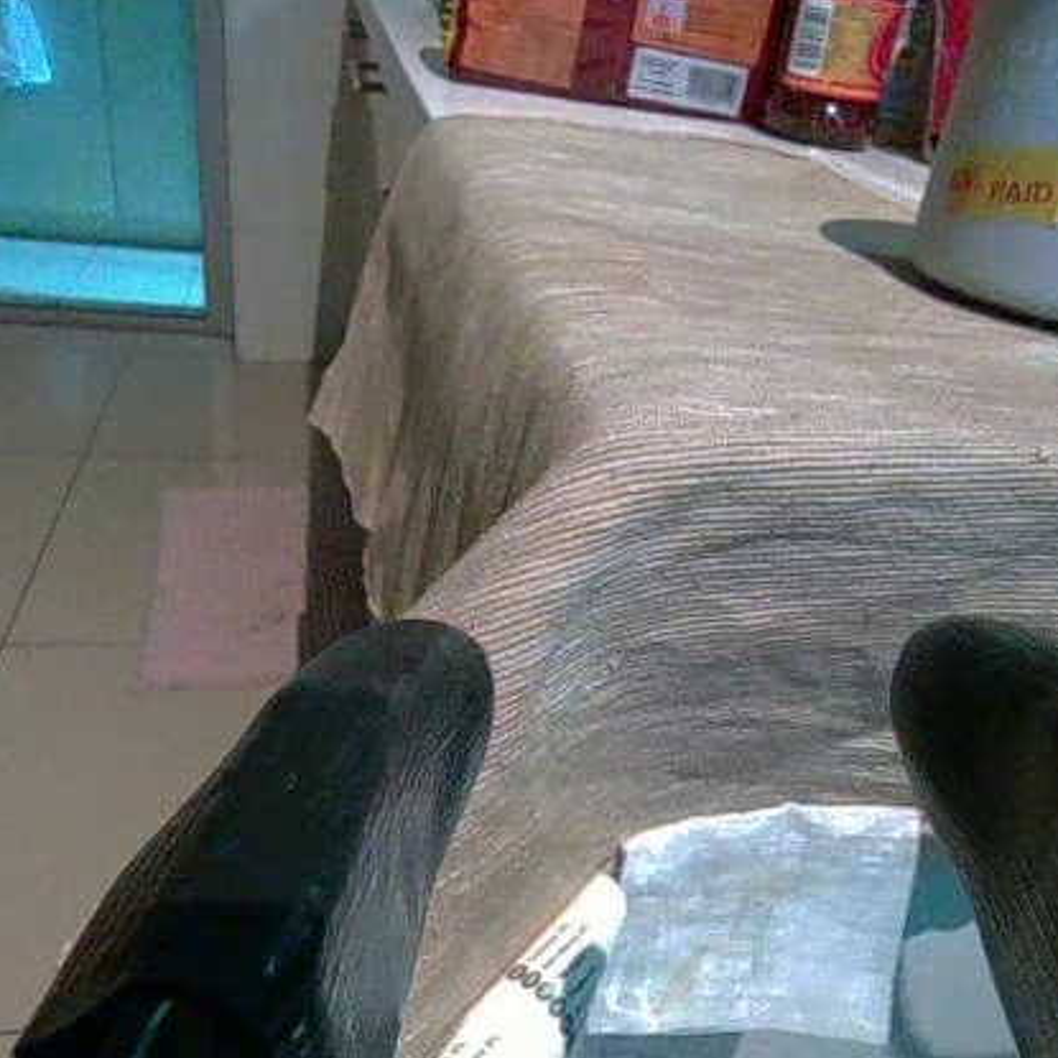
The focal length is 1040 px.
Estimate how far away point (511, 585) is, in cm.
16.9
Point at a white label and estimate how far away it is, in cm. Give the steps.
Position in the image: (666, 77)
Edge pixels: (630, 71), (743, 93)
Apparent size = sqrt((743 - 630)**2 + (93 - 71)**2) = 115 px
Actual size ~ 6.8 cm
Depth = focal length * actual size / apparent size = 1040 * 6.8 / 115 = 61.5 cm
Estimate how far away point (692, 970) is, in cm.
24.2
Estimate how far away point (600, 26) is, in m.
0.572
